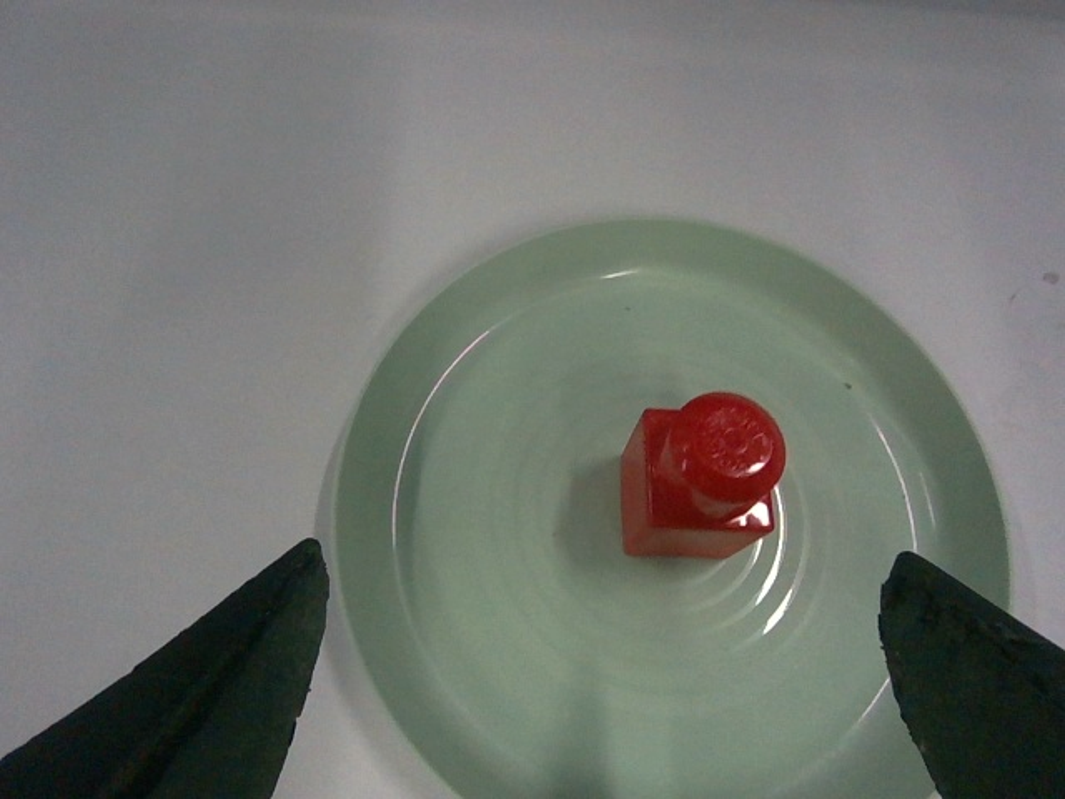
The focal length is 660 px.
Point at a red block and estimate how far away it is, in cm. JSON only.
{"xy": [699, 480], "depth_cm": 14.6}
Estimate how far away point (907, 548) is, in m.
0.196
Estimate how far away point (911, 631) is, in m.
0.092
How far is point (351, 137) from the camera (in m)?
0.256
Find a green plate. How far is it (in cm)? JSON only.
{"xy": [501, 665], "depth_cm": 17.7}
